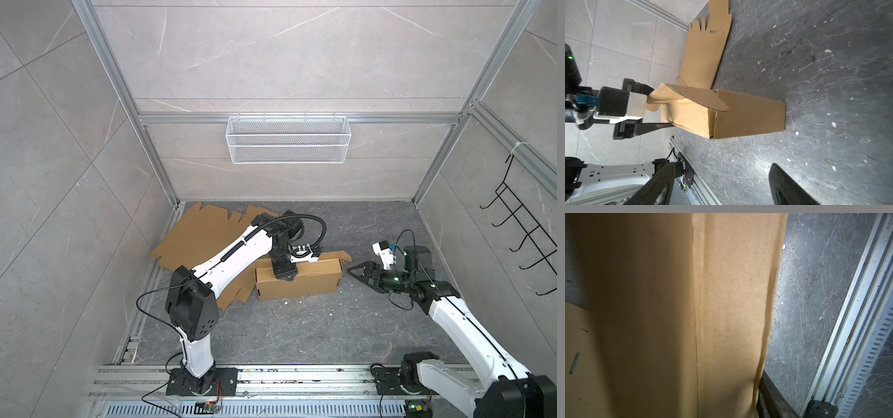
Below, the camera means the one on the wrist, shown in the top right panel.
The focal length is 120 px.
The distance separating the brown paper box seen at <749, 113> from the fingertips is 7.7 cm.
